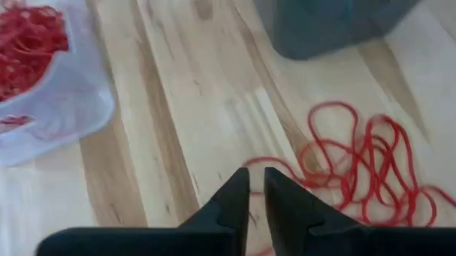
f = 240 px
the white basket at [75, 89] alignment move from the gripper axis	130 mm left, then 28 mm up
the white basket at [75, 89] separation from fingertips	156 mm
